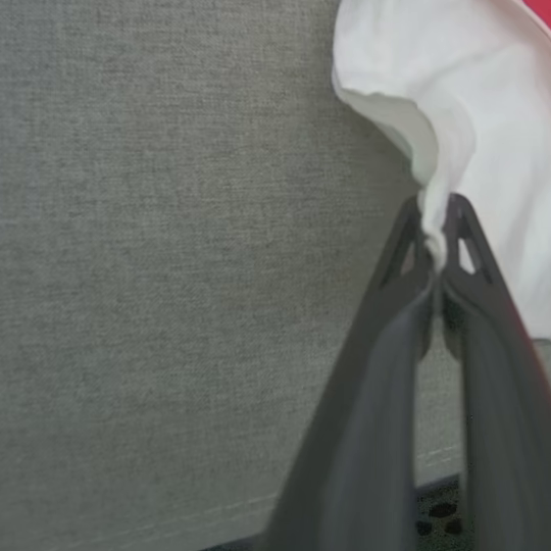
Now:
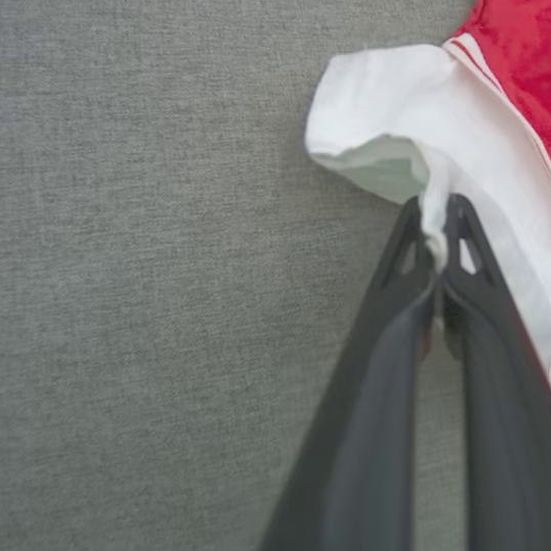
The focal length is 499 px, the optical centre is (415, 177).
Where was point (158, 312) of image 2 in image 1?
[175, 162]
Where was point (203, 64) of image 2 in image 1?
out of view
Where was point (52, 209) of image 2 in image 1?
[65, 43]
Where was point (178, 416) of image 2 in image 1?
[191, 268]
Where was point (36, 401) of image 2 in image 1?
[43, 238]
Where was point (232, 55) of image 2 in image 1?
out of view
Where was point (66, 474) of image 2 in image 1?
[73, 316]
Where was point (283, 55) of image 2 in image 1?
out of view
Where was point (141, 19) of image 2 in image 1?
out of view
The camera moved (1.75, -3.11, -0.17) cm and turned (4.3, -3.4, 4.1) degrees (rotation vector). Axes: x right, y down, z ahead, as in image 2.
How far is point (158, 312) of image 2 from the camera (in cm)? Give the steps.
Same point in image 1: (175, 162)
Lens distortion: small
Corrected for the turn = (175, 162) rotated by (-4.3, 3.4, -4.1) degrees = (211, 215)
Parallax in y = 215 - 312 = -97 px
Pixels from centre = 215 - 177 = 38 px
Depth = (focal length * move down - pixels from centre * move ahead) / parallax = (499 * (-3.11) - 38 * (-0.17)) / (-97) = (-1551.89 - (-6.46)) / (-97) = -1545.43 / (-97) = 15.9 cm
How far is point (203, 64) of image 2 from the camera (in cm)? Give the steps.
Same point in image 1: out of view, so can't triangulate
Depth ≈ 17.7 cm
